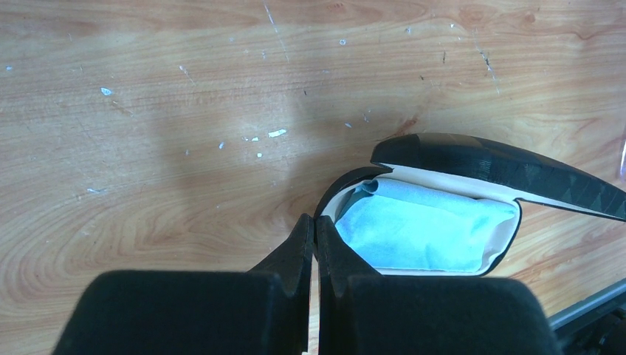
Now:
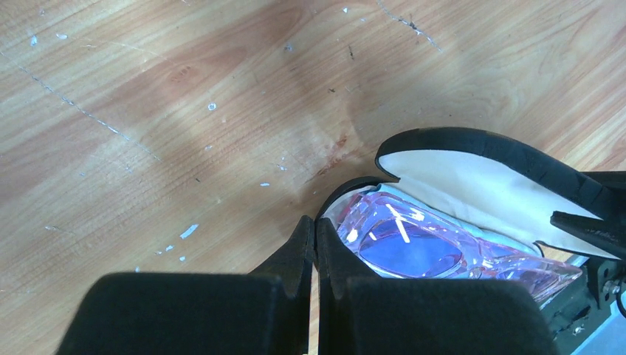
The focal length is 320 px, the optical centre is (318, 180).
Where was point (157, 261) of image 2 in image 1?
[240, 146]
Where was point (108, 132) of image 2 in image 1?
[267, 18]
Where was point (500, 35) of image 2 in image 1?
[536, 101]
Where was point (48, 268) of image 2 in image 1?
[159, 103]
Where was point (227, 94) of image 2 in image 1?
[356, 39]
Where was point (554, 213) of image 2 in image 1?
moved
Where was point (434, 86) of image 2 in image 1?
[485, 114]
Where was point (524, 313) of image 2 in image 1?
on the gripper
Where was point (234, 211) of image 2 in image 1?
[317, 134]
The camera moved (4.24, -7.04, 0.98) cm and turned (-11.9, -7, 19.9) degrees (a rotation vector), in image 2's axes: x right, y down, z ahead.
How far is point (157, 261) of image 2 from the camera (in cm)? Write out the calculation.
In image 1: (240, 146)
Lens distortion: small
With the camera's turn undone = (240, 146) rotated by (11.9, 7, -19.9) degrees = (259, 102)
Parallax in y = 102 - 261 = -159 px
Pixels from centre = 102 - 180 = -78 px
Depth = (focal length × move down - pixels from centre × move ahead) / parallax = (320 × (-7.04) - (-78) × 0.98) / (-159) = (-2252.8 - (-76.44)) / (-159) = -2176.36 / (-159) = 13.7 cm
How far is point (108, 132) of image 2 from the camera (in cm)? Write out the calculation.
In image 1: (267, 18)
Lens distortion: small
With the camera's turn undone = (267, 18) rotated by (11.9, 7, -19.9) degrees = (232, -45)
Parallax in y = -45 - 132 = -177 px
Pixels from centre = -45 - 180 = -225 px
Depth = (focal length × move down - pixels from centre × move ahead) / parallax = (320 × (-7.04) - (-225) × 0.98) / (-177) = (-2252.8 - (-220.5)) / (-177) = -2032.3 / (-177) = 11.5 cm
